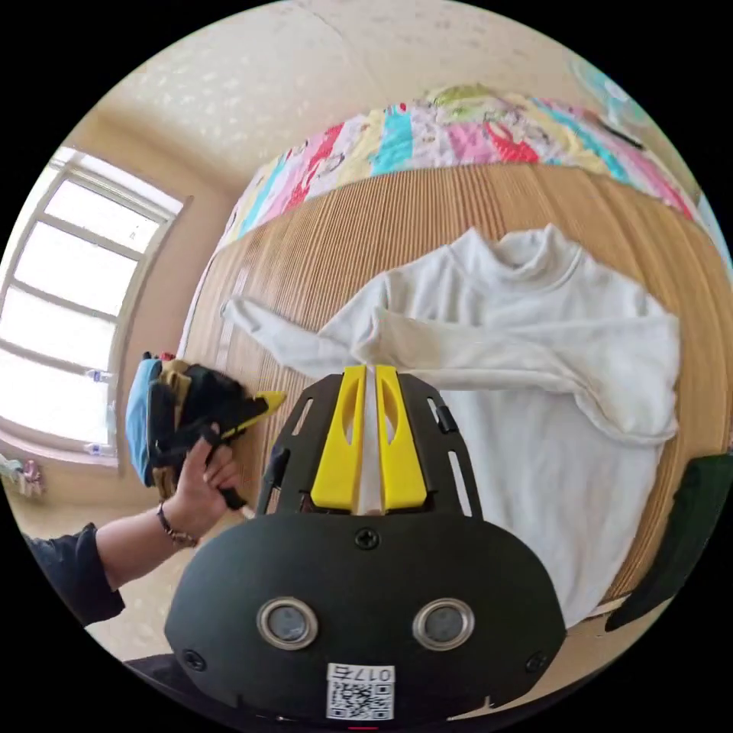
distance from camera to the spot at (292,401) = 42.1 centimeters
depth reading for the spot at (531,342) = 23.7 centimeters
measured distance the white long sleeve shirt at (534,397) to the spot at (292,401) = 42.2 centimeters
lens-to-white long sleeve shirt at (534,397) distance = 23.2 centimeters
the spot at (460,408) depth estimate = 27.8 centimeters
